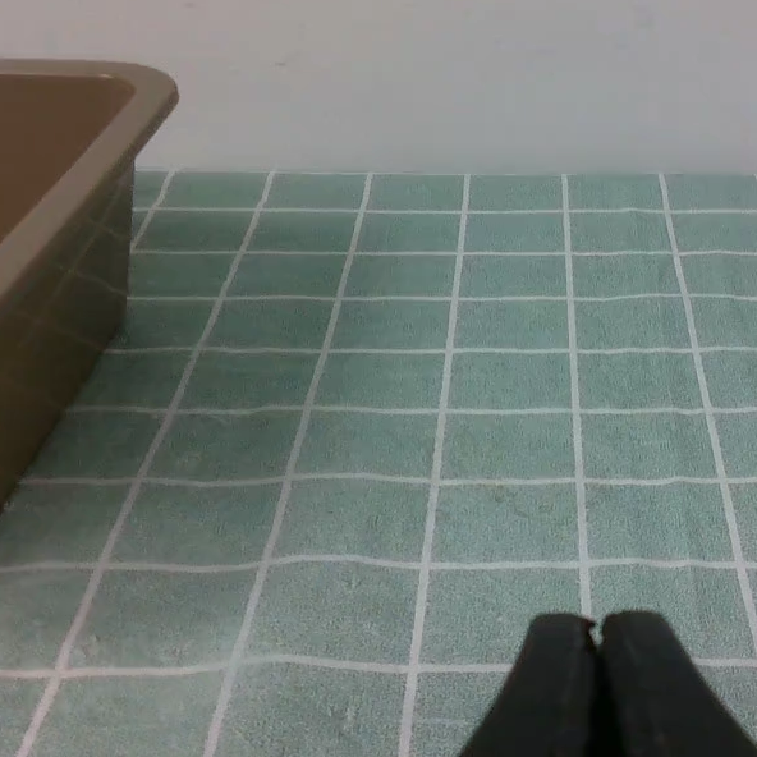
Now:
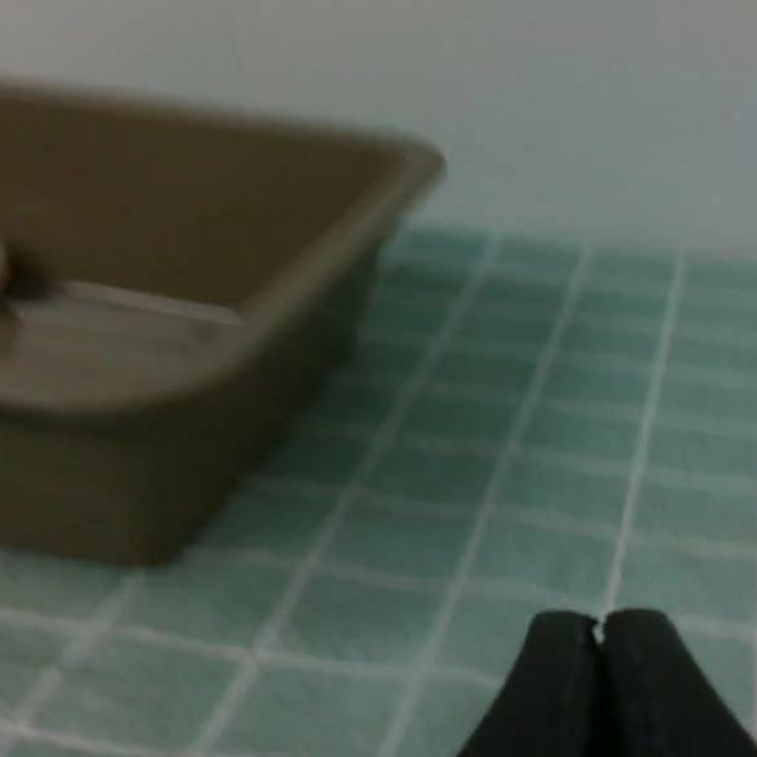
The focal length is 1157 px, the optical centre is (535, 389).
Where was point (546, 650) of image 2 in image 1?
on the gripper
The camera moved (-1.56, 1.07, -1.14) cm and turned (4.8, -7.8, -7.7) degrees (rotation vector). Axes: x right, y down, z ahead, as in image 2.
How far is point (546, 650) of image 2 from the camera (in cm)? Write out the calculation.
Match in image 1: it moves with the camera, so can't triangulate
Depth by eye ≈ 10.7 cm
